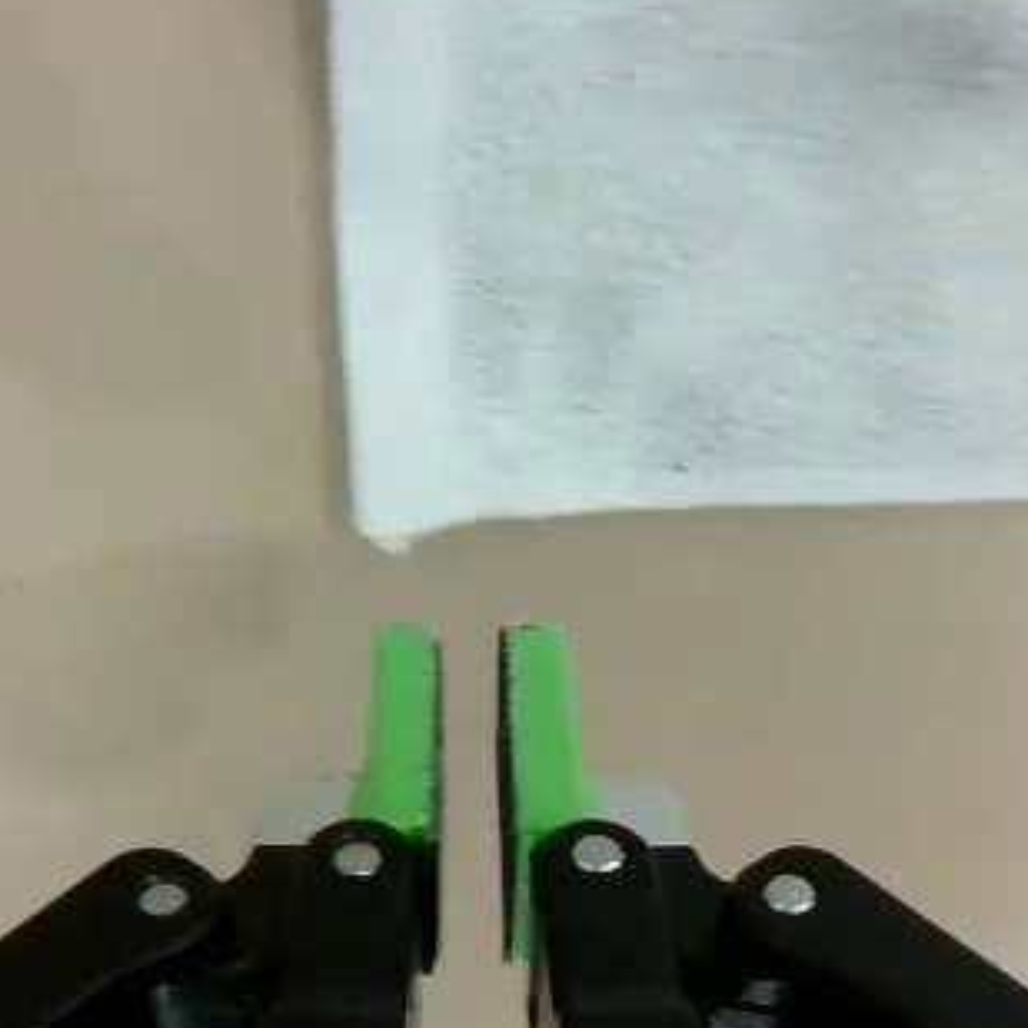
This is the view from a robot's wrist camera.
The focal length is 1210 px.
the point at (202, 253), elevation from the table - 0.0 cm
